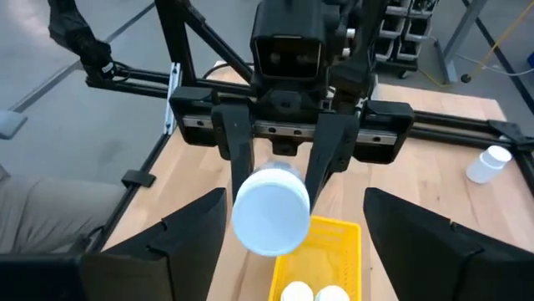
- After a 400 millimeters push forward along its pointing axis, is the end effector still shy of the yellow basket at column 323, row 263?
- no
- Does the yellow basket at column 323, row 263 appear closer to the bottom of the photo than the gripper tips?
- yes
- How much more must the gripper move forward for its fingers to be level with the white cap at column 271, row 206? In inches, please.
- about 0.4 inches
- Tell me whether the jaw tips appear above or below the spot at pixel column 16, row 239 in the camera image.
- above
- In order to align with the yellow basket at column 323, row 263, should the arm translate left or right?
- right
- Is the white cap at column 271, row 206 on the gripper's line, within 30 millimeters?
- yes
